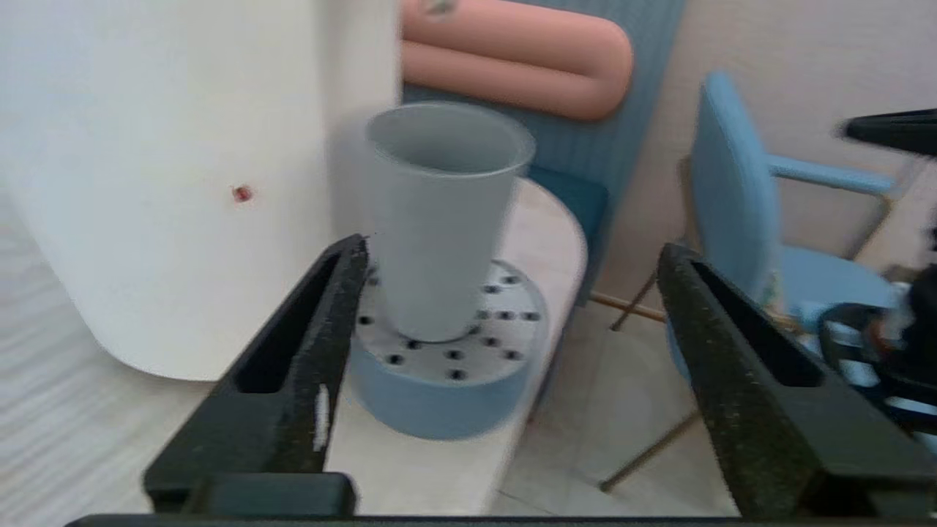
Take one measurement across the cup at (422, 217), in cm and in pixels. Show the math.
Physical span ≈ 12.1 cm
Edges: (388, 314), (463, 103)
Span in the image = sqrt((463 - 388)^2 + (314 - 103)^2) = 224 px
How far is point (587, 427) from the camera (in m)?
1.14
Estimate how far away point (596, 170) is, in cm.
119.3
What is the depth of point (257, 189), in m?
0.22
